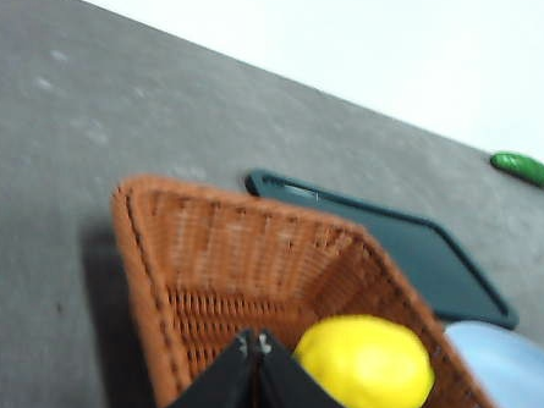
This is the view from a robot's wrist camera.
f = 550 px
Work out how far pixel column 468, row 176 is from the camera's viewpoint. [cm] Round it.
93

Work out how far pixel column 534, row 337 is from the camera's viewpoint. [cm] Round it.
55

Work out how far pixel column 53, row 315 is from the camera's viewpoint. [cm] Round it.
28

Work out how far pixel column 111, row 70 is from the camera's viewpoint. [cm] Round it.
58

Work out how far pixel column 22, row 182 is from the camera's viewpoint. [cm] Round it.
36

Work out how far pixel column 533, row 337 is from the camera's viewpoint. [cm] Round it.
55

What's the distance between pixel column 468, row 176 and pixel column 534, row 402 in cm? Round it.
54

